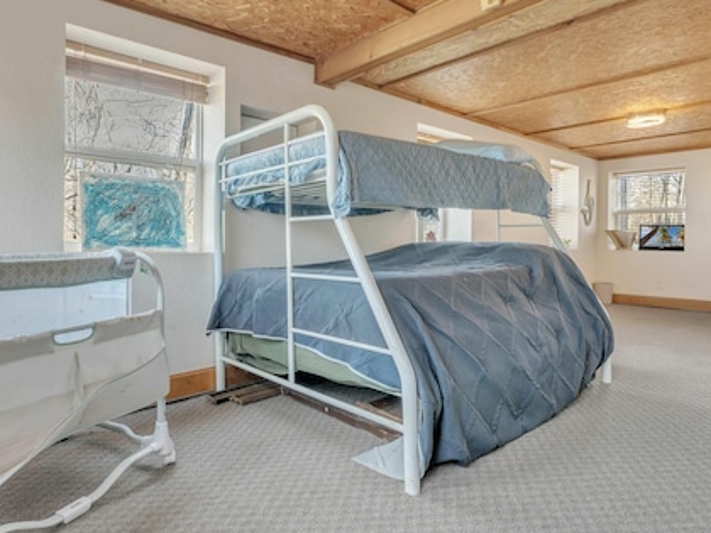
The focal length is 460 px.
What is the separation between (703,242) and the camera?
611cm

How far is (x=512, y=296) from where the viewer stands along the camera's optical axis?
7.99 ft

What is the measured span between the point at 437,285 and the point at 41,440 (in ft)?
5.06

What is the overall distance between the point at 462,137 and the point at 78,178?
11.0 ft

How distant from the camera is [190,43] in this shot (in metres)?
2.48

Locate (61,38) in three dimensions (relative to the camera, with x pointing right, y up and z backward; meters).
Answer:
(-1.38, 1.07, -2.03)

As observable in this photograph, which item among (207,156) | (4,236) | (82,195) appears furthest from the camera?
(207,156)

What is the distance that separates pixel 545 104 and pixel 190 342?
3.52 meters

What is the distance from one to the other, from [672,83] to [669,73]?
29 cm

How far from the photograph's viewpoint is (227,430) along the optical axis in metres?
2.08

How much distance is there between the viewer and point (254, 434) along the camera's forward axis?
2.06m

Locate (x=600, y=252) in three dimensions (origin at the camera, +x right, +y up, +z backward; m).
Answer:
(3.39, 0.19, -6.88)

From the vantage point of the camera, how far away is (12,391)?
108cm

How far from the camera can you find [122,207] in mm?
2371

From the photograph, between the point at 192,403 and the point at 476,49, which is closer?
the point at 192,403

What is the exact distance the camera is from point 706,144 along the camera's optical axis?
595 centimetres

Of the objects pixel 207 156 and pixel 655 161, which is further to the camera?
pixel 655 161

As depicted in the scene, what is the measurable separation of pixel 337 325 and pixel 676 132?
5146 millimetres

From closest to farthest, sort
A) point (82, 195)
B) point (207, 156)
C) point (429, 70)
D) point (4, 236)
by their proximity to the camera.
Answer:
point (4, 236), point (82, 195), point (207, 156), point (429, 70)

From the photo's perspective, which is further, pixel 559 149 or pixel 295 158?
pixel 559 149

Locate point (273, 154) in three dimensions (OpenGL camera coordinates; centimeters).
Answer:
(-39, 52, -212)

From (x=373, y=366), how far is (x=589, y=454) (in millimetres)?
938

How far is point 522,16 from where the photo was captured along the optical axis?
260 centimetres
